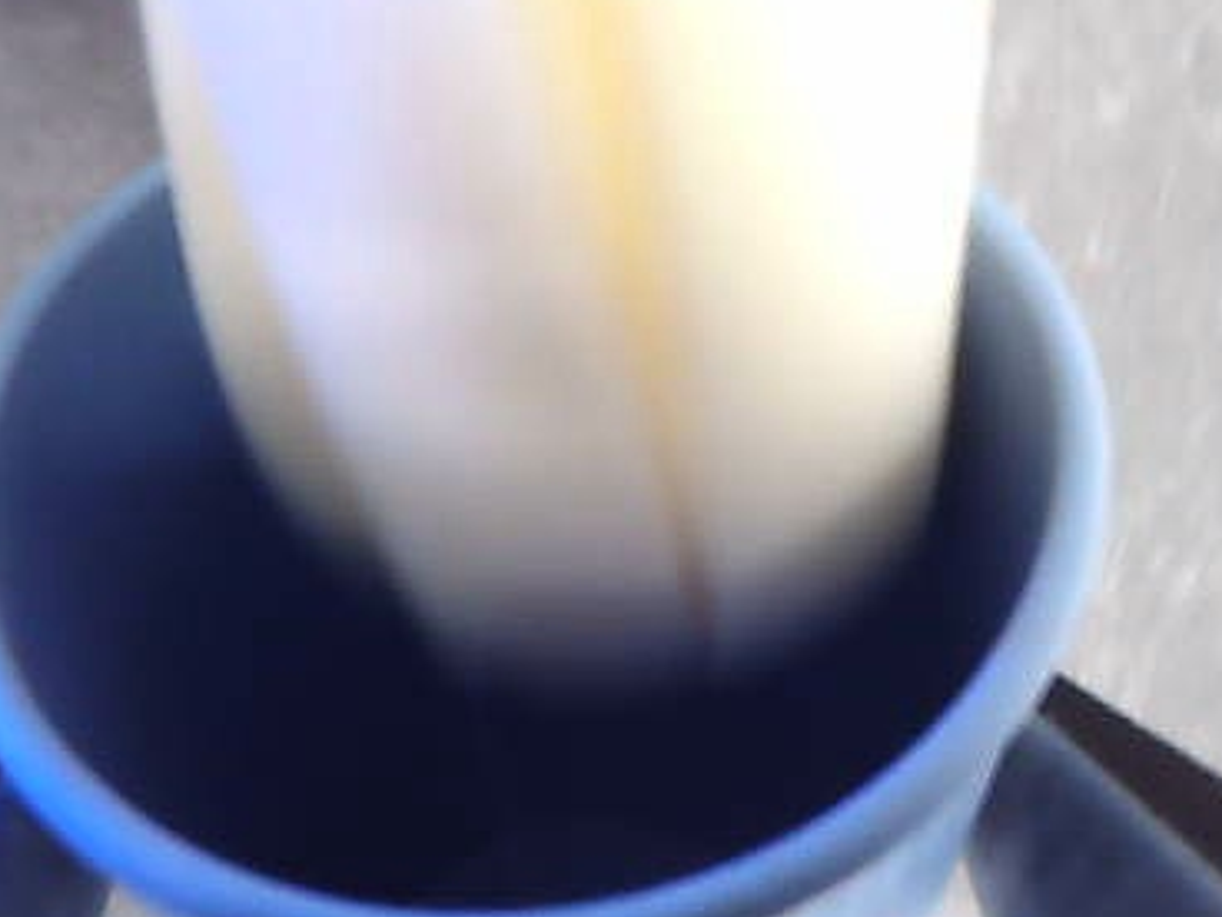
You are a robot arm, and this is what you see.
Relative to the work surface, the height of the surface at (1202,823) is 141mm.
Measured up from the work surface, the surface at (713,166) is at 85mm.
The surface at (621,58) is 77mm above the work surface.
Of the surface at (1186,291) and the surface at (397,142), the surface at (1186,291) is lower.
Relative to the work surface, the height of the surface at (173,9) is 55mm.
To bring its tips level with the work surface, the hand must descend 84mm.
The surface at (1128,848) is 138mm above the work surface.
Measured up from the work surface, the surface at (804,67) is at 84mm.
